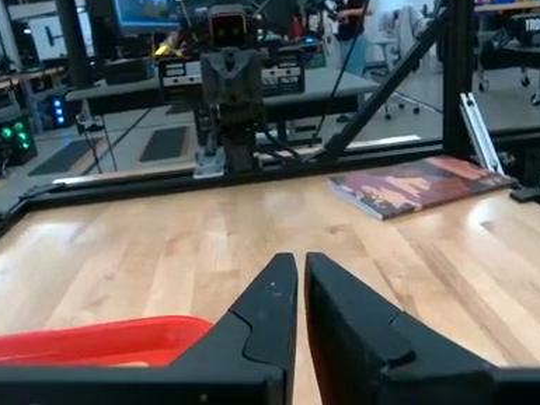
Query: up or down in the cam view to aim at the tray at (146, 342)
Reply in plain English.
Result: The gripper should go down.
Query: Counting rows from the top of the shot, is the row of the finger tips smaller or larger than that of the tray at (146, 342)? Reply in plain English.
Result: The row number is smaller for the finger tips.
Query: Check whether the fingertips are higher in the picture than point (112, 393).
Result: Yes.
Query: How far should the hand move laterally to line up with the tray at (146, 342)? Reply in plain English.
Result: Maybe 105 millimetres to the left.
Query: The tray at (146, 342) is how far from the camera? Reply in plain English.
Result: 386 millimetres from the camera.
